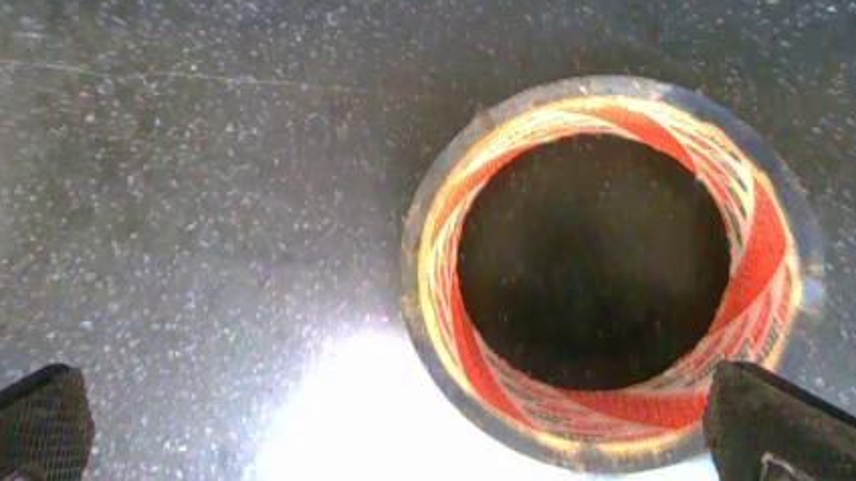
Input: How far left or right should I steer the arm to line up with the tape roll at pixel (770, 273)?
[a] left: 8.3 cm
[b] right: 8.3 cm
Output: [b] right: 8.3 cm
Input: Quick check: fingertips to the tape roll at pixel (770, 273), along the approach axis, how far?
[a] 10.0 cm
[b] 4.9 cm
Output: [b] 4.9 cm
